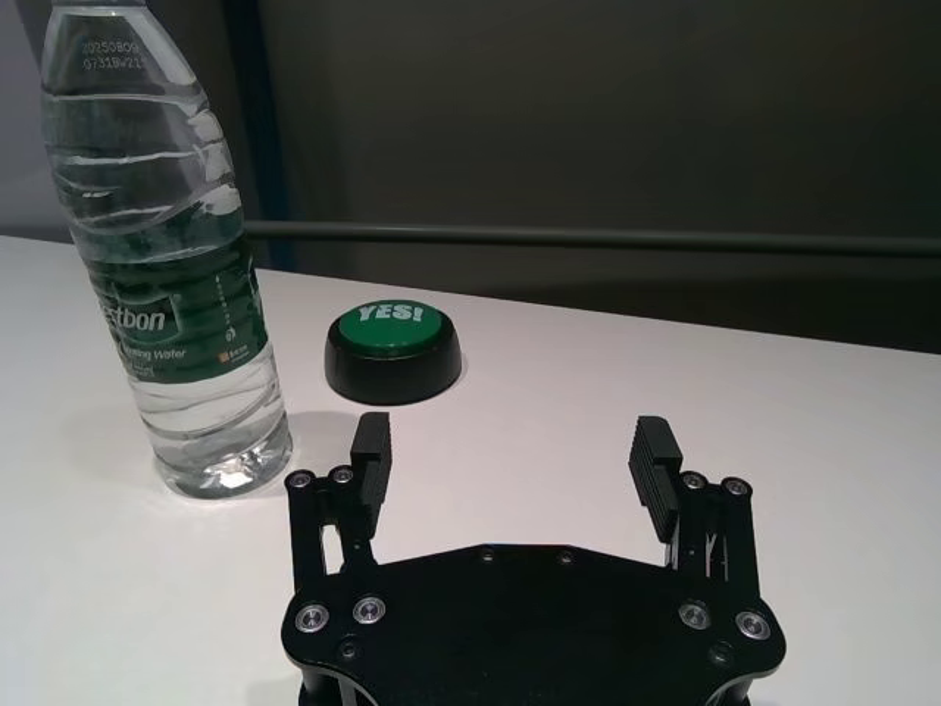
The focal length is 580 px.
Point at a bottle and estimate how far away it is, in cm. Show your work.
Position in the image: (171, 265)
Edges: (86, 267), (242, 216)
Apparent span = sqrt((242 - 86)^2 + (267 - 216)^2) = 164 px
Physical span ≈ 6.2 cm
Distance = focal length * physical span / apparent span = 580 * 6.2 / 164 = 21.9 cm
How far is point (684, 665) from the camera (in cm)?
9.6
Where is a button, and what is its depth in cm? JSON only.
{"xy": [393, 350], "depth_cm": 35.5}
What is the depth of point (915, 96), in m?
0.734
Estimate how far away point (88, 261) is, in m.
0.224
